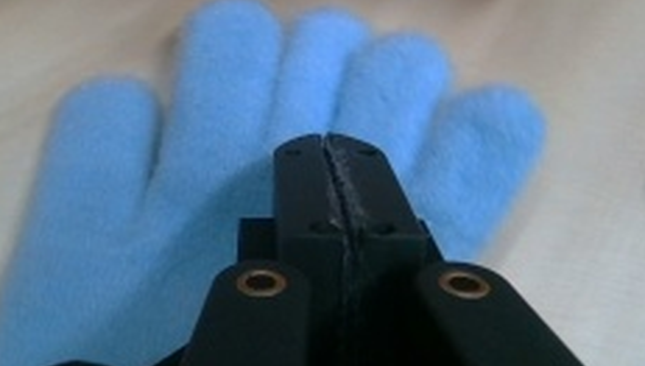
Give me the depth of the surface at (403, 113).
0.112 m
Give me the depth of the surface at (12, 46).
0.120 m
Give me the depth of the surface at (163, 283).
0.090 m
